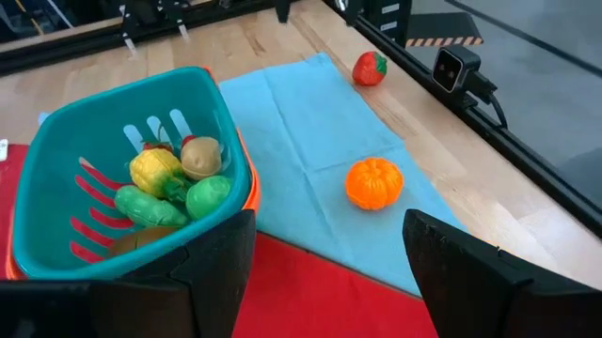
the produce at (x=151, y=211) forward distance from tips along the gripper's axis:
16.0 centimetres.
fingertips → the strawberry at (x=371, y=65):
34.6 centimetres.
measured fingertip distance to the small teal plastic basket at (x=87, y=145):
31.8 centimetres.
end effector lateral offset to the produce at (x=151, y=211):
Left: 15.5 centimetres.
